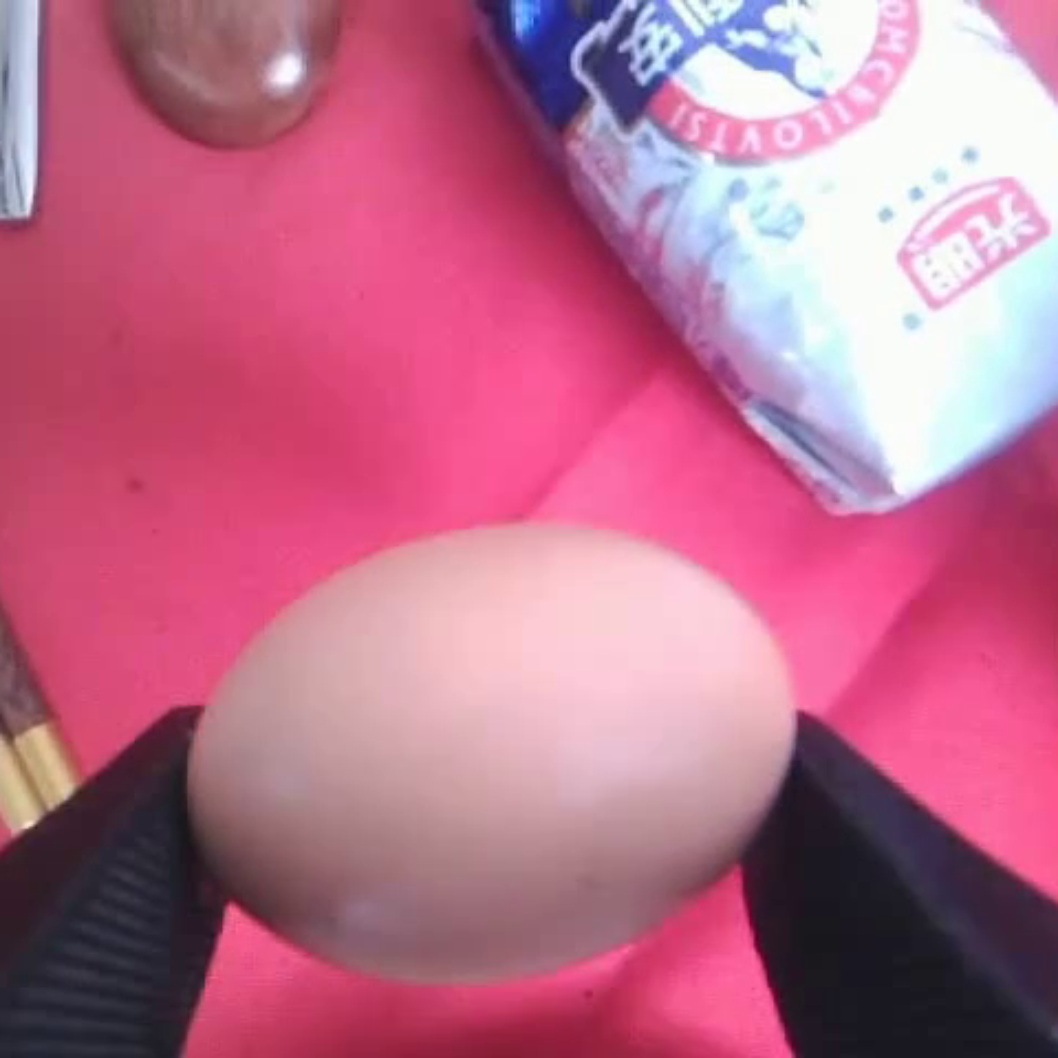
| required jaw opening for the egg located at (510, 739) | 3.9 cm |
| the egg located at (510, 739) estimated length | 5.6 cm |
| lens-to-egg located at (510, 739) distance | 8.8 cm |
